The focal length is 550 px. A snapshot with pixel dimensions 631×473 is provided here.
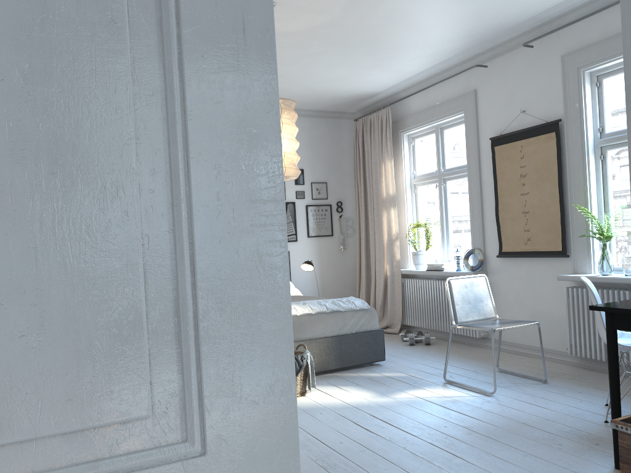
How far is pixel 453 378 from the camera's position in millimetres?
4288

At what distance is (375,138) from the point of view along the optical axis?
21.6ft

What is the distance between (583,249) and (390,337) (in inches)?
97.1

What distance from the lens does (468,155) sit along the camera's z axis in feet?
17.9

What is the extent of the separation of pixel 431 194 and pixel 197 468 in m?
5.86

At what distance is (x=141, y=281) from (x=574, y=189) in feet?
14.6

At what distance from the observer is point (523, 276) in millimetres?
4951

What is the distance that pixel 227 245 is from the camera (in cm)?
67

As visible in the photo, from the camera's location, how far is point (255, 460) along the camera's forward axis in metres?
0.68

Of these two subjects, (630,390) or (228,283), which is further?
(630,390)

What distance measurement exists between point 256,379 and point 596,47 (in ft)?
14.6

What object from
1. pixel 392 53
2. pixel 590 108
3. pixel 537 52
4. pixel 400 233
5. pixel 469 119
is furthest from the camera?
pixel 400 233

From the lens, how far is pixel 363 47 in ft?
15.7

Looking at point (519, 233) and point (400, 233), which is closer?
point (519, 233)

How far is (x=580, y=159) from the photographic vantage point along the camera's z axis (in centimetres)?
434

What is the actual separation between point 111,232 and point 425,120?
5.79 m

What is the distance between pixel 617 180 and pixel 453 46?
6.00 ft

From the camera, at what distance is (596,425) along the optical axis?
10.2 ft

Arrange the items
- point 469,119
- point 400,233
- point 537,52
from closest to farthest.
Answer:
1. point 537,52
2. point 469,119
3. point 400,233

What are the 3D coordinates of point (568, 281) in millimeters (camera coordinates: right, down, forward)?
(2095, 292, 4526)

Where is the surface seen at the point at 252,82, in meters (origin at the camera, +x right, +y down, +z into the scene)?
(-0.08, -0.21, 0.69)

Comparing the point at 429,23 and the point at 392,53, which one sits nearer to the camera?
the point at 429,23

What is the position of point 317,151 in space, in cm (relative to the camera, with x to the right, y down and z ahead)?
(3, -123, 709)
